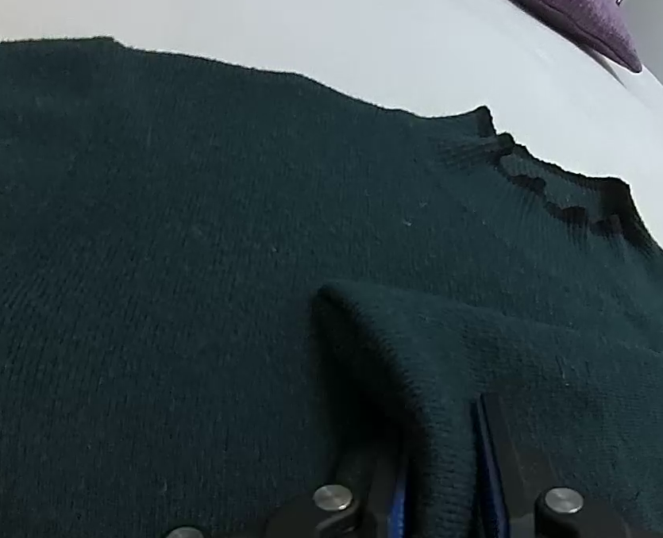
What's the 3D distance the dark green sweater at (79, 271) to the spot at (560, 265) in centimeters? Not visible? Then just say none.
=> 17.1
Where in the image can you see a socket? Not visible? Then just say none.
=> none
